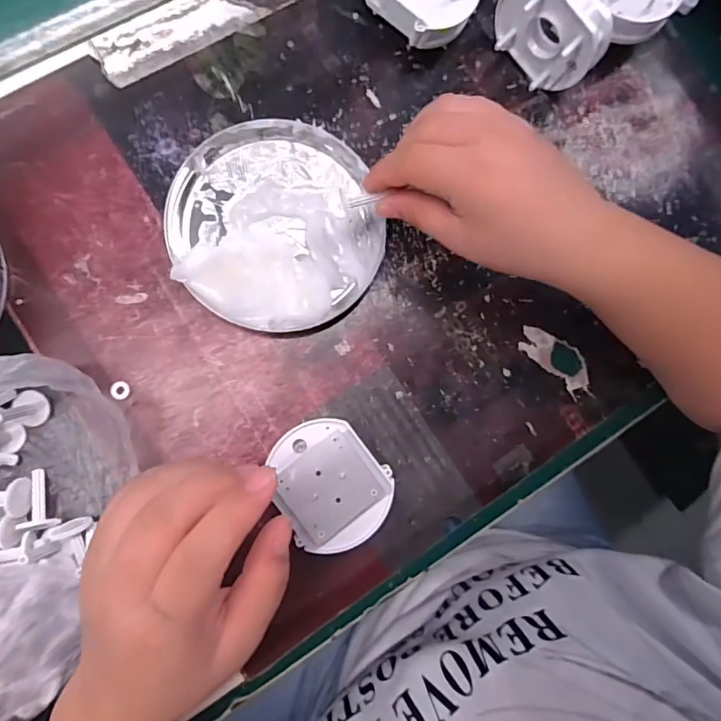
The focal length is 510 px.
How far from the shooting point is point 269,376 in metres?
0.307

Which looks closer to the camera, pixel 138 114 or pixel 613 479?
pixel 138 114

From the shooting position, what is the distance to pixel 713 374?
0.947ft

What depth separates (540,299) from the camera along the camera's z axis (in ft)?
1.074

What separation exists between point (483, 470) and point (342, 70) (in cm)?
27.3

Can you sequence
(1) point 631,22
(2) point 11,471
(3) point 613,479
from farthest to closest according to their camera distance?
(3) point 613,479 → (1) point 631,22 → (2) point 11,471

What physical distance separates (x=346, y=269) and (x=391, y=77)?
0.136 m

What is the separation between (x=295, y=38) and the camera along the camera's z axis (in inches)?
13.05

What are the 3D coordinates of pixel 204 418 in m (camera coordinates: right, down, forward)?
(-0.093, 0.034, 0.300)

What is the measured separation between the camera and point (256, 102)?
1.061ft

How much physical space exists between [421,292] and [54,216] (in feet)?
0.743

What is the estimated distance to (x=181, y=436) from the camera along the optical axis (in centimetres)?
29.7

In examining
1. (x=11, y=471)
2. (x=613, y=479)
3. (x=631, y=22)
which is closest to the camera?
(x=11, y=471)

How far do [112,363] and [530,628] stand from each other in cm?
27.6

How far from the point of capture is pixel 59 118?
12.19 inches

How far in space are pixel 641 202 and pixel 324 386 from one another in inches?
9.74

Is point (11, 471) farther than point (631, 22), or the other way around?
point (631, 22)

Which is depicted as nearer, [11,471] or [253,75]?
[11,471]

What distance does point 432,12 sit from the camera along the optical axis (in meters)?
0.308

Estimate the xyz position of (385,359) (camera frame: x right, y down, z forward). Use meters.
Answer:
(0.015, -0.001, 0.315)

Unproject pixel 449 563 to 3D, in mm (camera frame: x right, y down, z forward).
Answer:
(76, 172, 429)

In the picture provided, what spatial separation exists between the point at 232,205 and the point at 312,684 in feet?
1.312

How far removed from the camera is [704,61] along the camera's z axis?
36.4cm
